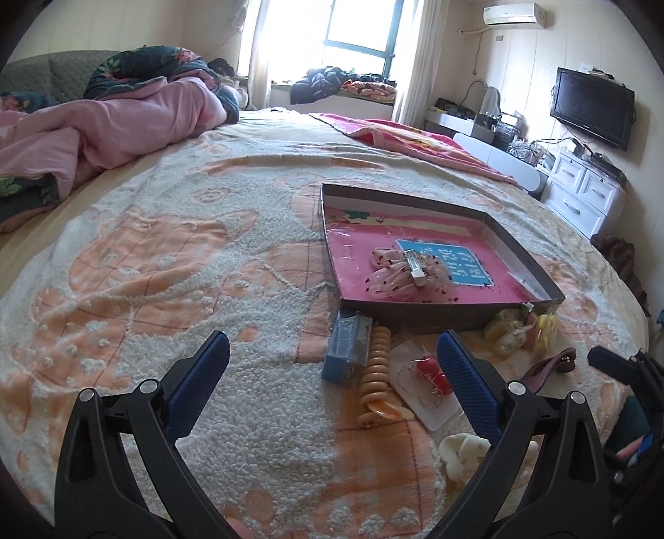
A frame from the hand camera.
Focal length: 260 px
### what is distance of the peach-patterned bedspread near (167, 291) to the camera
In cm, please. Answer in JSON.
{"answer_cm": 19.7}

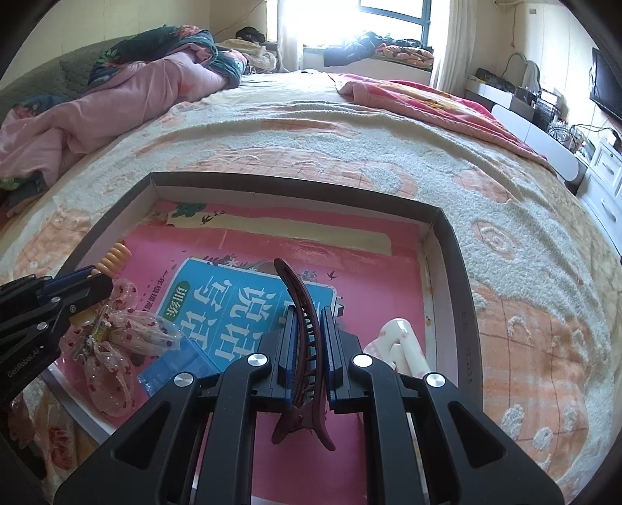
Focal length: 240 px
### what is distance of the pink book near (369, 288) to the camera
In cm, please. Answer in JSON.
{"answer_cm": 16.7}

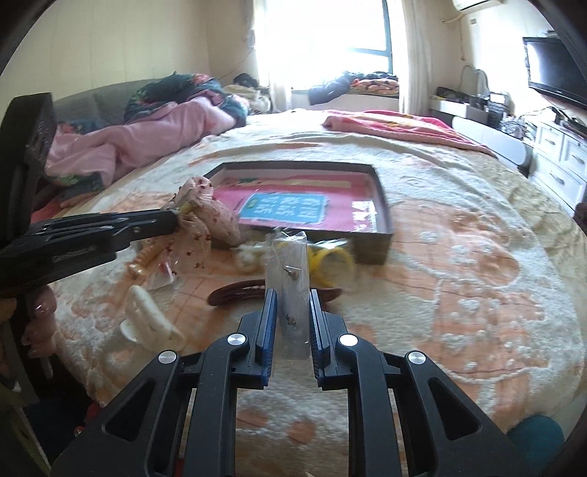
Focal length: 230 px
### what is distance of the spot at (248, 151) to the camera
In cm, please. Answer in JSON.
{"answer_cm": 63.5}

